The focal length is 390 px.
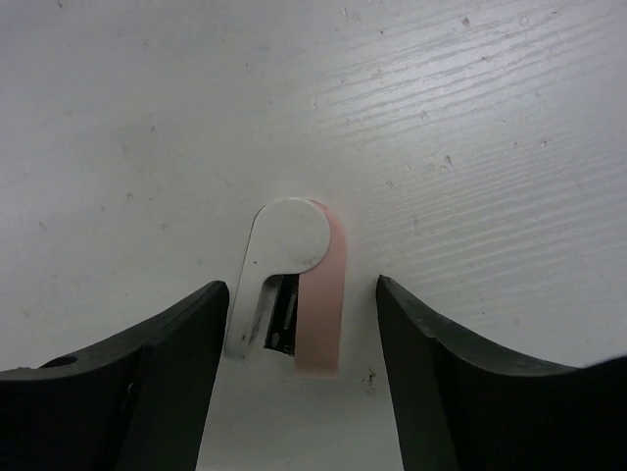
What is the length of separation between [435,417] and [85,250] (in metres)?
0.15

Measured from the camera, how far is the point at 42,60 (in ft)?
0.52

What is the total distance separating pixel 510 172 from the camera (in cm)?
14.0

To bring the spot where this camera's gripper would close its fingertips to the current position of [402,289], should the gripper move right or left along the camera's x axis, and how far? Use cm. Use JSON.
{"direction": "right", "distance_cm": 3.3}

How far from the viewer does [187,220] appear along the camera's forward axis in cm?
15.8

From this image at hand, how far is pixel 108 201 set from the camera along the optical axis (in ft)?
0.53

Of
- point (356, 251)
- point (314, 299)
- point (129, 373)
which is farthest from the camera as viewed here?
point (356, 251)

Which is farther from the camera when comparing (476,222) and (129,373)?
(476,222)

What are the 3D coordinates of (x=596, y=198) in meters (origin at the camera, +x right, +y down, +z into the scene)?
(0.100, -0.014, 0.137)

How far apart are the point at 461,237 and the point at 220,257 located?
0.09m

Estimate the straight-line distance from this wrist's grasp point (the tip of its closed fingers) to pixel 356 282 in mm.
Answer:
21

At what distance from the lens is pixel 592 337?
14.1cm

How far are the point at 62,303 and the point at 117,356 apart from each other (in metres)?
0.12

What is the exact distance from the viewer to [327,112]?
0.481 ft

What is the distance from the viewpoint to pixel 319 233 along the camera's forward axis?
12.5 cm

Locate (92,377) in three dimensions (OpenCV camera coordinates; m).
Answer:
(-0.035, 0.022, 0.061)

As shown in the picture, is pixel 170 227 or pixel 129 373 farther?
pixel 170 227

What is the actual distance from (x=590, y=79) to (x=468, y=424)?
0.437 feet

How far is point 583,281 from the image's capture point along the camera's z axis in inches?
5.51

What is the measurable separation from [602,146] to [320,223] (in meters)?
0.10

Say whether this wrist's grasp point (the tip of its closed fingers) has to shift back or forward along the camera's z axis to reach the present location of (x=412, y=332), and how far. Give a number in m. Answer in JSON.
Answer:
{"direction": "back", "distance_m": 0.057}

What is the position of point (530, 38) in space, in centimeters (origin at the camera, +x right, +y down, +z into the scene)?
(7.6, -7.0, 13.5)

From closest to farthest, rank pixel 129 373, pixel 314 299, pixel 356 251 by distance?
pixel 129 373
pixel 314 299
pixel 356 251

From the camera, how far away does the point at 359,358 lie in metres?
0.15

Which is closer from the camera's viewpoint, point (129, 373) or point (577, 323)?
point (129, 373)

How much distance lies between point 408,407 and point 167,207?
118mm

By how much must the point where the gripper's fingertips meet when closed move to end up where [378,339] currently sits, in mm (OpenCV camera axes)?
(30, 20, 3)
